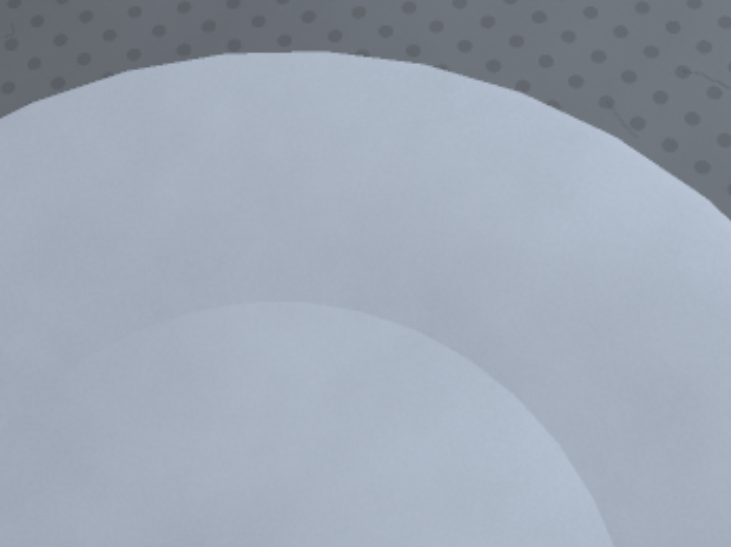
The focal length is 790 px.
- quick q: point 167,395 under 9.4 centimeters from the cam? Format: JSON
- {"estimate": false}
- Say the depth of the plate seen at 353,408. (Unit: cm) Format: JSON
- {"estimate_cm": 17.0}
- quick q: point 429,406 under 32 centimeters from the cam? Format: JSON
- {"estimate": true}
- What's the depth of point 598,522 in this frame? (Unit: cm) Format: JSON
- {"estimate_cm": 15.8}
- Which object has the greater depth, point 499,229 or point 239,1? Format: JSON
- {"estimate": "point 239,1"}
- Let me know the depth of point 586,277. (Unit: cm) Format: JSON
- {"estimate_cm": 16.8}
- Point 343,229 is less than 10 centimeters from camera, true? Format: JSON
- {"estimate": false}
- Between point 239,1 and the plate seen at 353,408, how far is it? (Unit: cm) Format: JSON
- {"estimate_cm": 11.5}
